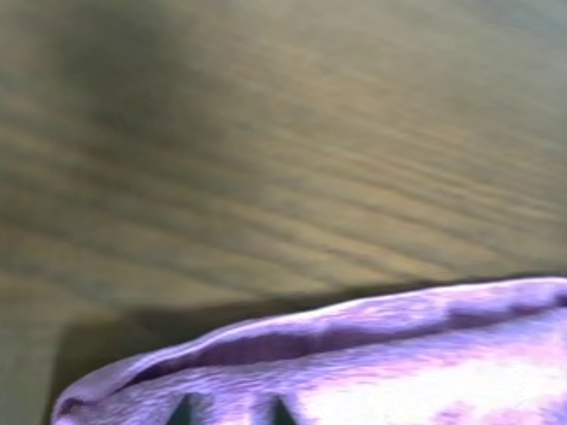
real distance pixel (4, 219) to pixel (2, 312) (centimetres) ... 3.1
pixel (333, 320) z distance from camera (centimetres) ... 23.0
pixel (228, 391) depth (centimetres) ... 18.3
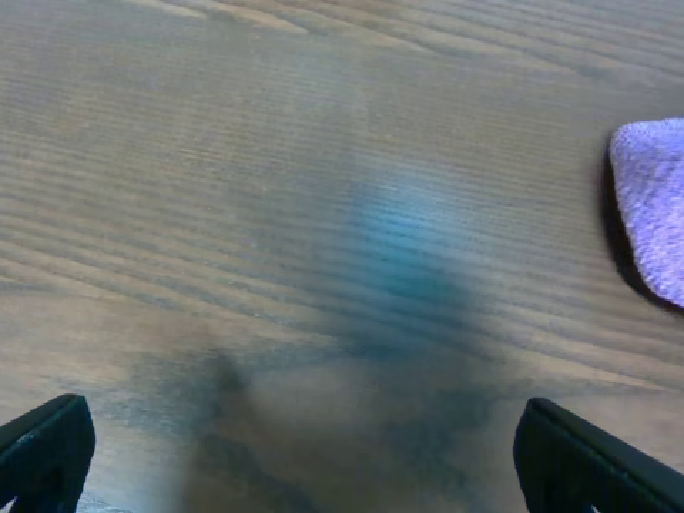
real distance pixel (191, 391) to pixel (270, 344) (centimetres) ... 3.4
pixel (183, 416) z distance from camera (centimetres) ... 16.4
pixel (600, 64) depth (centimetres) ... 28.8
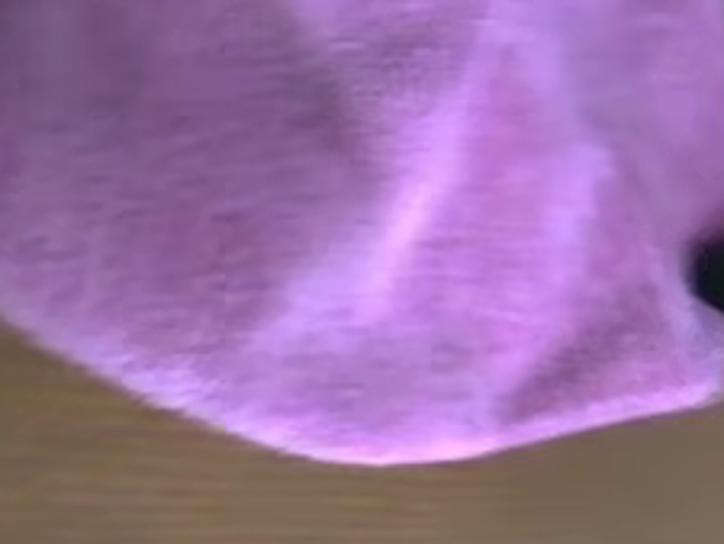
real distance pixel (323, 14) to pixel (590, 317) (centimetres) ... 11.6
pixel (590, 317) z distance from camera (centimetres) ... 29.1
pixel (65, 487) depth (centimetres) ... 19.2
